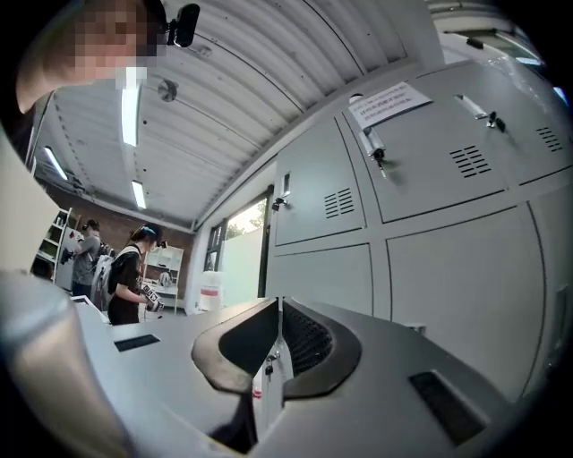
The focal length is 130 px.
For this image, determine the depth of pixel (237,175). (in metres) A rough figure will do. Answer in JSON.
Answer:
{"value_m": 1.97}
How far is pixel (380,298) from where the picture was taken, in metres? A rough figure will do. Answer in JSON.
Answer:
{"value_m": 0.18}
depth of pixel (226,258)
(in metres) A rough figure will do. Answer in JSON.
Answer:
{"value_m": 2.51}
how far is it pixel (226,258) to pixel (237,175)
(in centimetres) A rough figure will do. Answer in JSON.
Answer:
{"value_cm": 156}
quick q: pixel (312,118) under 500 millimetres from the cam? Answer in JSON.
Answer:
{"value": false}
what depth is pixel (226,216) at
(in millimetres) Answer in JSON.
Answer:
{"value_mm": 2864}
